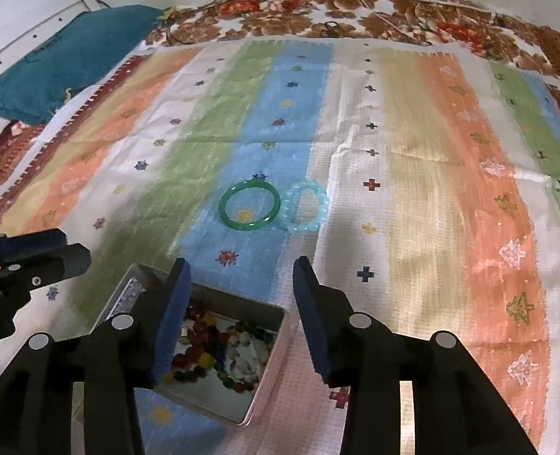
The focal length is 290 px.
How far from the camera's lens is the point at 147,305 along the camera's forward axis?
0.086 metres

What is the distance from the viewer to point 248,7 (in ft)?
2.423

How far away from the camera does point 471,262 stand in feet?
0.867

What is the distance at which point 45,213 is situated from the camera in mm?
361

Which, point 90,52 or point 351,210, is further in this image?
point 90,52

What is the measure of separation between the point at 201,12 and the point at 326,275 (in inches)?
37.47

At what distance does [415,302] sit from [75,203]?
0.463 meters

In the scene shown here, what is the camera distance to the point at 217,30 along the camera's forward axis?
0.697m

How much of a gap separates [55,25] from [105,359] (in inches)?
50.40

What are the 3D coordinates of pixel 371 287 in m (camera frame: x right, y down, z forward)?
(0.086, 0.057, 0.262)

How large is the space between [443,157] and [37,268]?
430mm

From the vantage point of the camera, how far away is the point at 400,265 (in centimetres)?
27.3

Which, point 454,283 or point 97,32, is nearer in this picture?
point 454,283

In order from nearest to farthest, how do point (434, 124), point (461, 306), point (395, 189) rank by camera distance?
point (461, 306) < point (395, 189) < point (434, 124)

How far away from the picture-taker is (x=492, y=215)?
289 mm

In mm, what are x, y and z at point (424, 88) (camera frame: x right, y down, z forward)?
(274, -244, 448)

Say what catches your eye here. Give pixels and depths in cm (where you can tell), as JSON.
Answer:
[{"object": "teal pillow", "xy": [66, 62], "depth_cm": 55.9}, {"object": "light blue bead bracelet", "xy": [307, 205]}, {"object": "pale bead bracelet", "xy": [243, 355]}, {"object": "small metal box", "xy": [271, 355]}, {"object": "green bangle", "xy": [250, 207]}]

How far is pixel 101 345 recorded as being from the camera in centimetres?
6.5
